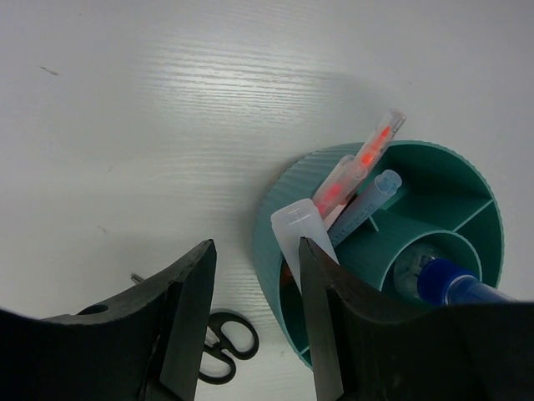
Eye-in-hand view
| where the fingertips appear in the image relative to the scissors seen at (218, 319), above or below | above |
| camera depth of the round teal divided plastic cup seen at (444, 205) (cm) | 21.8 |
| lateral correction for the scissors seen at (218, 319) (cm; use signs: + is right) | -3.5 |
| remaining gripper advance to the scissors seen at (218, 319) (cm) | 1.6 |
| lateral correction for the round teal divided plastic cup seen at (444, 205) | right |
